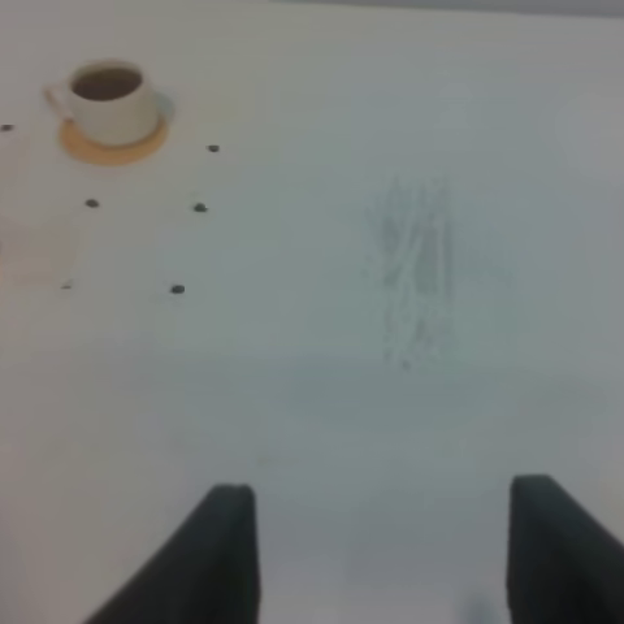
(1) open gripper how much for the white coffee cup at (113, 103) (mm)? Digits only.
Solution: 56
